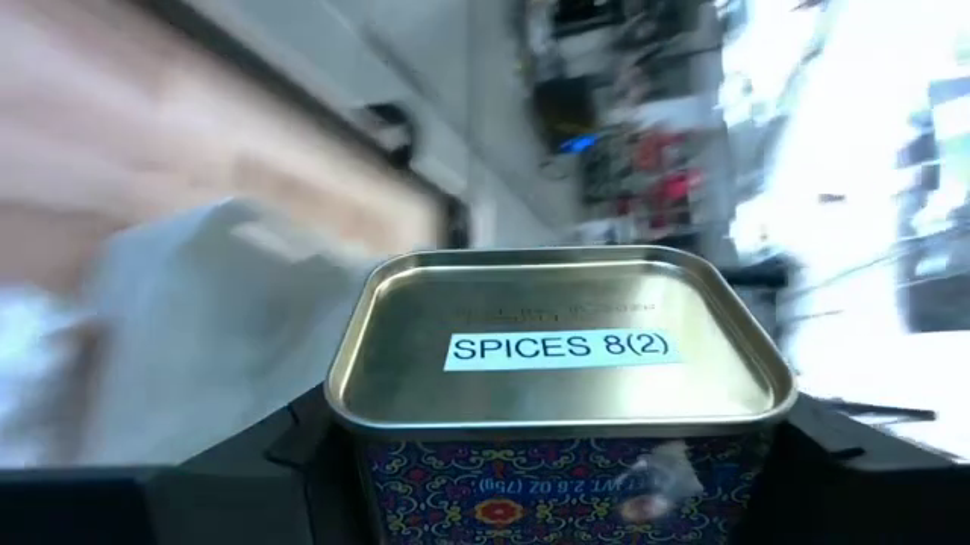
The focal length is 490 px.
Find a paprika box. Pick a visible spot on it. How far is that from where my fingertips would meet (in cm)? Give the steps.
Where the fingertips would meet: pixel (534, 363), depth ≈ 11.0 cm
Paprika box: pixel (561, 386), depth ≈ 7.4 cm
Forward = object depth − fingertip depth = 7.4 − 11.0 = -3.6 cm
Right of the fingertips ≈ 0.1 cm
Down from the fingertips ≈ -0.2 cm
Total distance = √(forward² + right² + down²) = √((-3.6)² + 0.1² + (-0.2)²) = 3.6 cm
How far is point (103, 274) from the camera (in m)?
0.265
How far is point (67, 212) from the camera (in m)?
0.252
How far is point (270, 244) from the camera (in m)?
0.315
